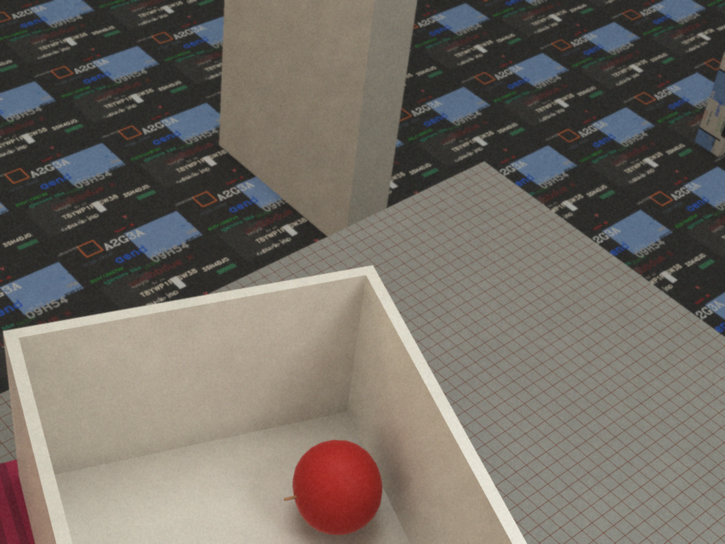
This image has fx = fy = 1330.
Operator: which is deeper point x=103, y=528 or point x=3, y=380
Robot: Point x=3, y=380.
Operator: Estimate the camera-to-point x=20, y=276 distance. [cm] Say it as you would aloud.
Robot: Two hundred fifty-seven centimetres.
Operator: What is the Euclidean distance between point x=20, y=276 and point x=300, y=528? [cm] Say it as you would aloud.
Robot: One hundred sixty-one centimetres.
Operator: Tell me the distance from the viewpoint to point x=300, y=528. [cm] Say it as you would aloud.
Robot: One hundred ten centimetres.
